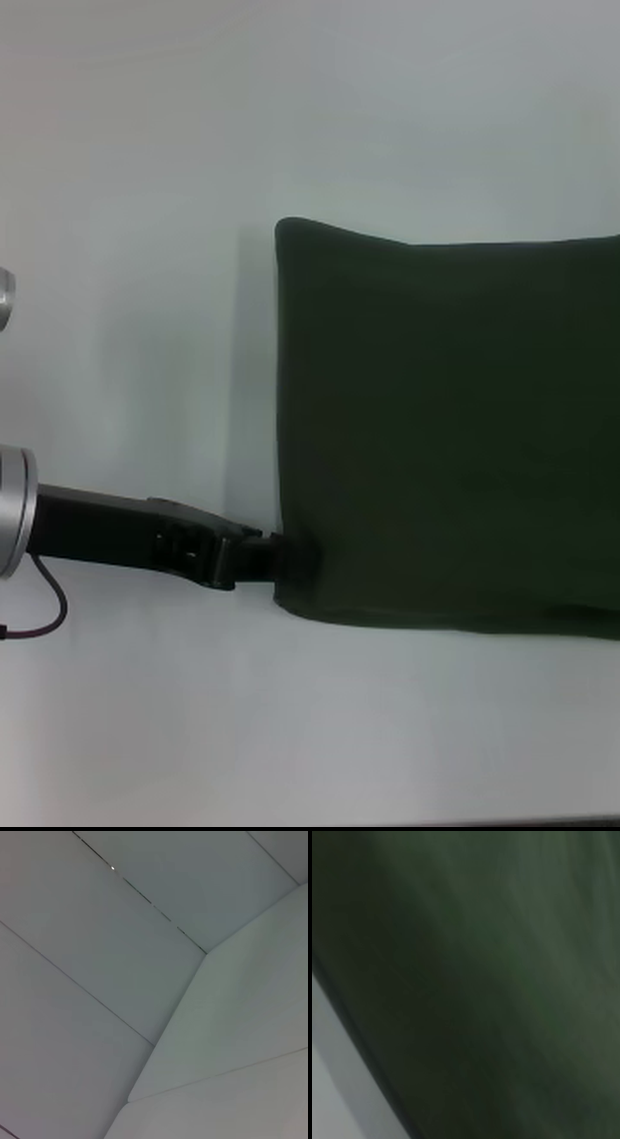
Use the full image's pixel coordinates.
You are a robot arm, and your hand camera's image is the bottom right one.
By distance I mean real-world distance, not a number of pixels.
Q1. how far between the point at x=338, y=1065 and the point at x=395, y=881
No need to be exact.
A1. In the real scene, the point at x=338, y=1065 and the point at x=395, y=881 are separated by 5 cm, point to point.

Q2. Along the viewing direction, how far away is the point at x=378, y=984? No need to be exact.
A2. The estimated depth of the point at x=378, y=984 from the camera is 18 cm.

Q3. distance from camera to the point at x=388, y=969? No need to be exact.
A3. Measured from the camera, the point at x=388, y=969 is 18 cm away.

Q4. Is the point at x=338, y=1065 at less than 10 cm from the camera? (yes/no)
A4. no

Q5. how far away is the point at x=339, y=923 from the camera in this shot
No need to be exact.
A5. The picture puts the point at x=339, y=923 at a depth of 18 cm.

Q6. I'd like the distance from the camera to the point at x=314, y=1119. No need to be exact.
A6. Measured from the camera, the point at x=314, y=1119 is 17 cm away.

